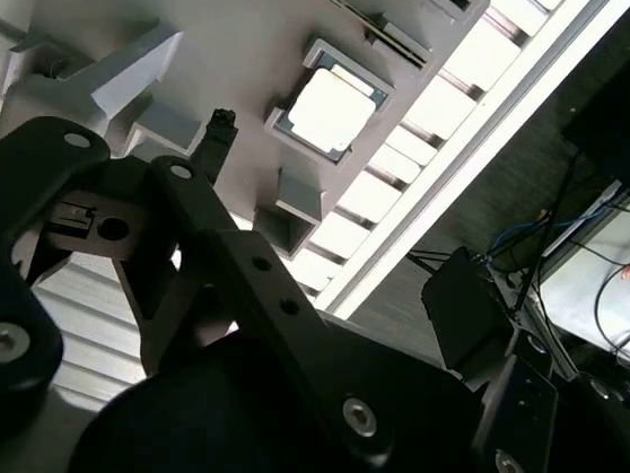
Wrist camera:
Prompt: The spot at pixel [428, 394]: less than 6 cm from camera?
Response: no

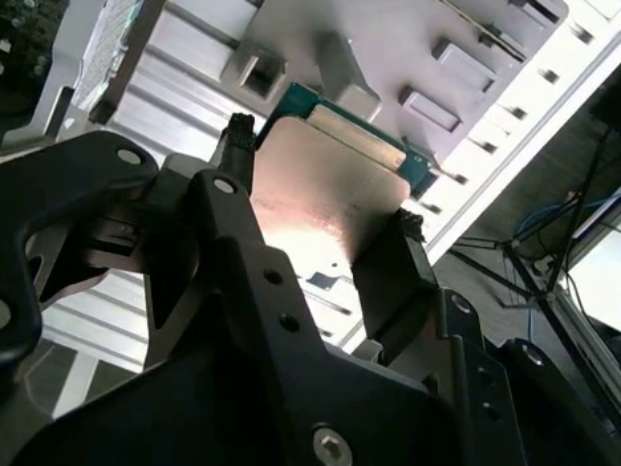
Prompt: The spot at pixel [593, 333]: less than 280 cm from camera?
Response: yes

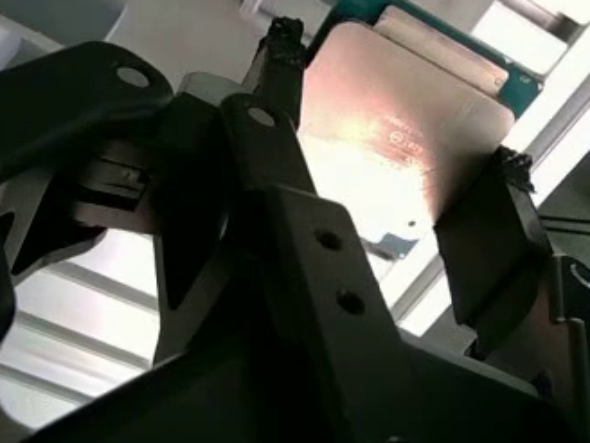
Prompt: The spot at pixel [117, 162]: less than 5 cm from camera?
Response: no

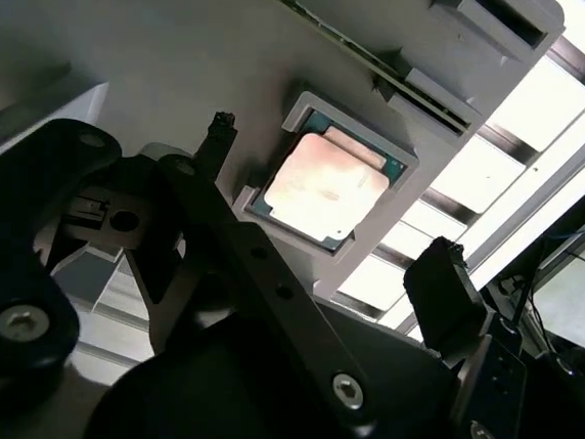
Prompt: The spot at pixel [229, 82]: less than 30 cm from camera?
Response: yes

